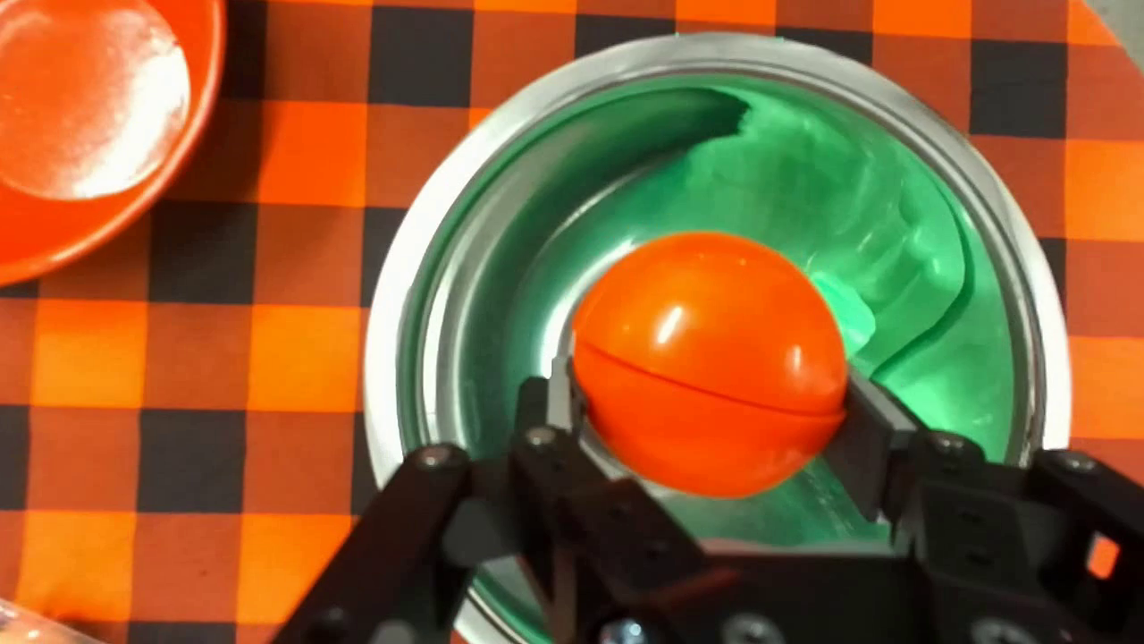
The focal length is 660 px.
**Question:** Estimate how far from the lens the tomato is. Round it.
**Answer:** 14 centimeters

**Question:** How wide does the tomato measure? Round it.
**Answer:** 6 centimeters

